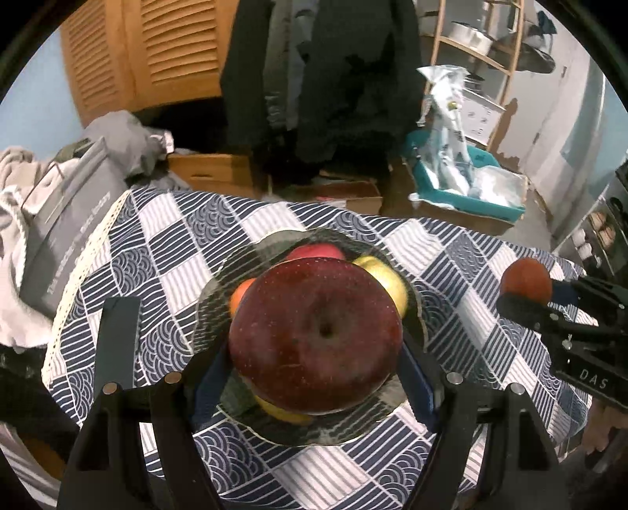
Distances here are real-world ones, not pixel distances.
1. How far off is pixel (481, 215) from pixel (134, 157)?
0.944 m
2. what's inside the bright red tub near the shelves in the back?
the tub is teal, and it holds white plastic bags.
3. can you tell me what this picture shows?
a gripper's black jaws reach over a bowl of fruit on a table with a patterned cloth, in a cluttered room with hanging clothes, a wooden louvered cabinet and shelves behind it.
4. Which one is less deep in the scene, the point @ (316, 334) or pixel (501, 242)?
the point @ (316, 334)
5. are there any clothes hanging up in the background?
yes, some dark clothes are hanging behind the table.
